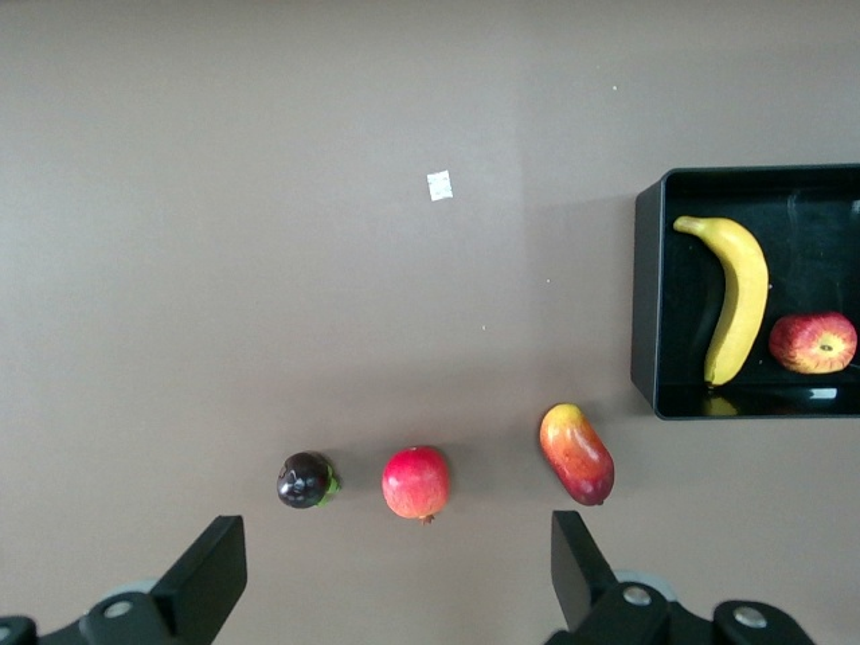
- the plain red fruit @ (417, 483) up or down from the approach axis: down
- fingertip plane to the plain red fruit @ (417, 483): 38.4 cm
